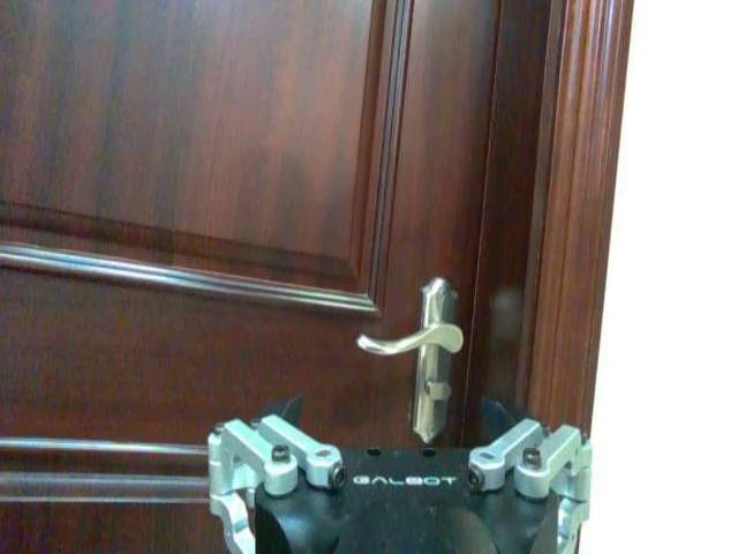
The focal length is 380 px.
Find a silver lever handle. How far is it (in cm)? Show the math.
Location: (444, 335)
Edges: (356, 341), (462, 337)
Size in the image = sqrt((462 - 356)^2 + (341 - 337)^2) = 106 px
True size ≈ 12.1 cm
Distance = focal length * true size / size in the image = 380 * 12.1 / 106 = 43.4 cm
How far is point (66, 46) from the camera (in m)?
0.365
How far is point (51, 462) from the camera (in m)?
0.378
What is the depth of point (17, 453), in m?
0.371
